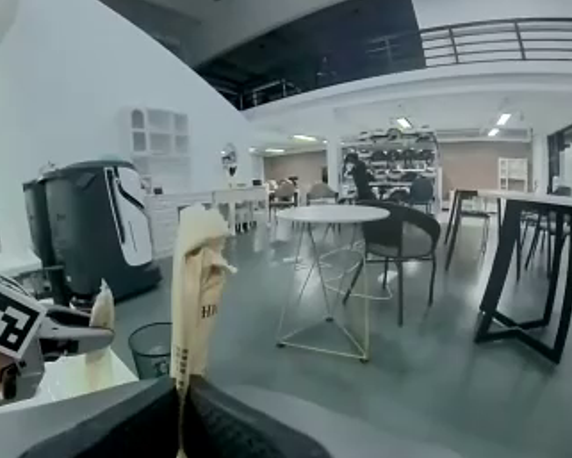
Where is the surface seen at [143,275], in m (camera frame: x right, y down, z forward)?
(-1.082, 0.362, 1.851)

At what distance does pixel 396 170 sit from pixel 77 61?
5.818 metres

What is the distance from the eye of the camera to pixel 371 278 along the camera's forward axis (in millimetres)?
2381

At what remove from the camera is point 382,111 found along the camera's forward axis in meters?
5.814

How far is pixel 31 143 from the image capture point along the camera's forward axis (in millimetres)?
1674

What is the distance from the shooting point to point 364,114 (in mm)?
6016

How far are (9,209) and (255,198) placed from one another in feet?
12.250

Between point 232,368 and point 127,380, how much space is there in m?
0.866

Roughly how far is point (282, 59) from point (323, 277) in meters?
7.728

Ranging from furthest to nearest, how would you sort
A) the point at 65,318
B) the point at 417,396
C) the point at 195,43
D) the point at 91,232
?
the point at 195,43 → the point at 91,232 → the point at 417,396 → the point at 65,318

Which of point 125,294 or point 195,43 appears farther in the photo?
point 195,43

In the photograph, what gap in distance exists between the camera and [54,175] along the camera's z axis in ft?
4.393

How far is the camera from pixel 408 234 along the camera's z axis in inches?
66.34

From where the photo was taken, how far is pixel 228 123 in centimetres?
465.0

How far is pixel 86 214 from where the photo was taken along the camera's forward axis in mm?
1441

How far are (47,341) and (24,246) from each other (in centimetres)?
205.0

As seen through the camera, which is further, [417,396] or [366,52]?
[366,52]

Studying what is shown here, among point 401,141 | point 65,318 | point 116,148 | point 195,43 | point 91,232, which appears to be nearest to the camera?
point 65,318

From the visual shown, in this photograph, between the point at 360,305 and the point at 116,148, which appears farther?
the point at 116,148

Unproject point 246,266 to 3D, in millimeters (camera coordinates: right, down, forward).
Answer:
(-388, 383, 2747)

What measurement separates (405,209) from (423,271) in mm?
1292

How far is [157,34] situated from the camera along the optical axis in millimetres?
6635

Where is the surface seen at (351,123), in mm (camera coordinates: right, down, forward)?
(1579, -2365, 6279)
